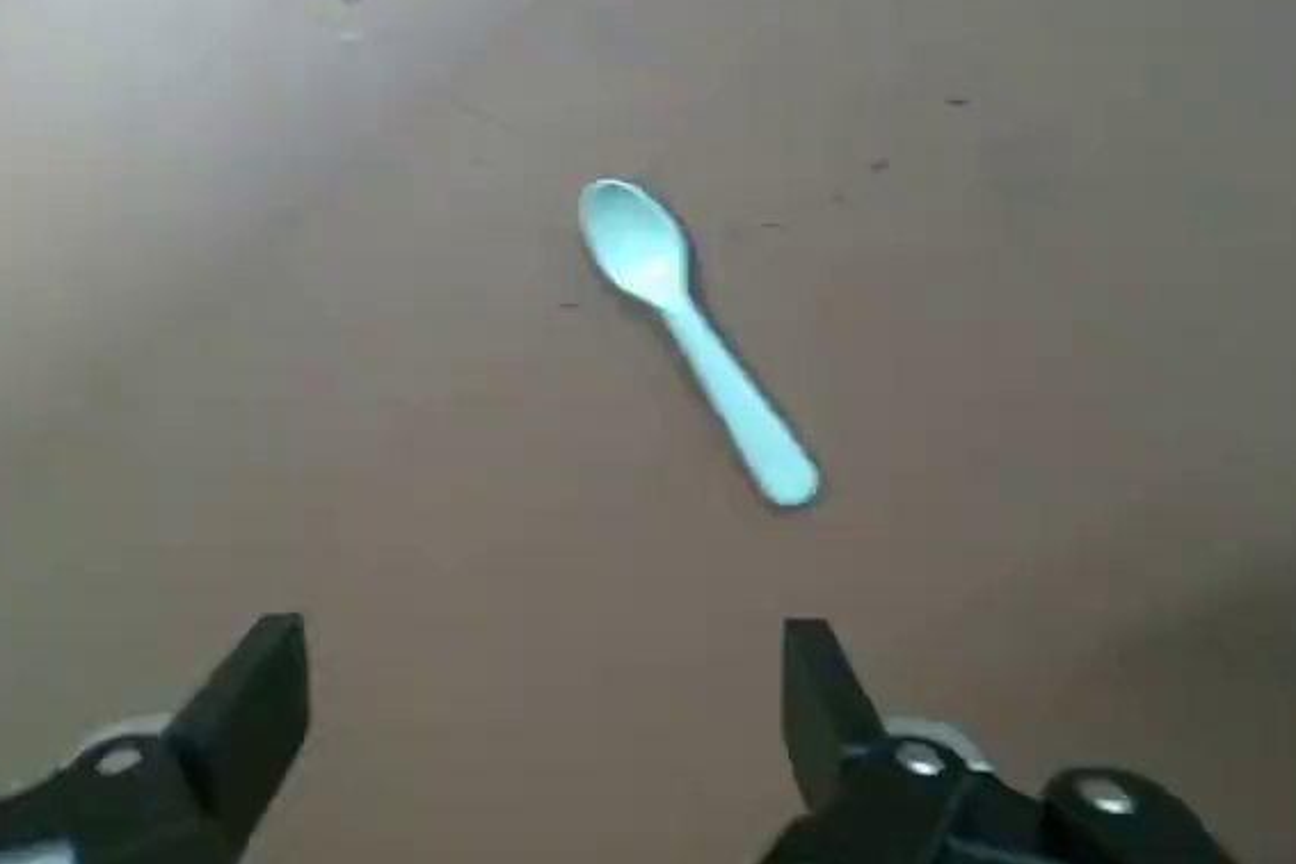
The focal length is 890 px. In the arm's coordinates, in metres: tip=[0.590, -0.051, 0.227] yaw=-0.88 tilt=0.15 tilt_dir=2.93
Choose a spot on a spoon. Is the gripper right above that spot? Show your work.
Spoon: pixel (691, 341)
Where the gripper would land: (641, 347)
Gap right in the image ≈ 0.020 m
Gap up in the image ≈ 0.004 m
Image right, in the arm's axes = (cos(yaw), sin(yaw)) = (cos(-0.88), sin(-0.88)) = (0.637, -0.771)
Image up, in the arm's axes = (-sin(yaw), cos(yaw)) = (0.771, 0.637)
Move = gap right × image right + gap up × image up = 0.020 × (0.637, -0.771) + 0.004 × (0.771, 0.637) = (0.016, -0.013) m
Target = tip + move = (0.590, -0.051) + (0.016, -0.013) = (0.606, -0.064) m
Length of the move = √(0.016² + (-0.013)²) = 0.021 m
Lined up (within 0.02 m)? 0.021 ≥ 0.02, so no
